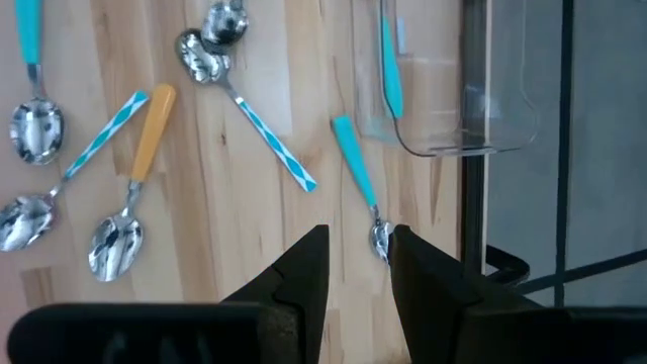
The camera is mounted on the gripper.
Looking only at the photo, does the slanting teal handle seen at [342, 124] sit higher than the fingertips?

yes

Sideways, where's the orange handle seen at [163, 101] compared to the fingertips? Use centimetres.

16.7 centimetres to the left

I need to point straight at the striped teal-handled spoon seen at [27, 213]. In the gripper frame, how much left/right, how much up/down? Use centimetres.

27.1 centimetres to the left; 6.7 centimetres down

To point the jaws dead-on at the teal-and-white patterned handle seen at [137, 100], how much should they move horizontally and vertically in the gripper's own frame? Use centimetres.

18.6 centimetres to the left; 2.3 centimetres up

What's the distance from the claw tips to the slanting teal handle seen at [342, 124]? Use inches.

10.6 inches

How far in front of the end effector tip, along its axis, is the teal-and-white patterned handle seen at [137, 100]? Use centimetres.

21.3 centimetres

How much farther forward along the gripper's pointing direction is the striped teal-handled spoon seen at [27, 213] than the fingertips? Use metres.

0.158 metres

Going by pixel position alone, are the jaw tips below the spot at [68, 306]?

no

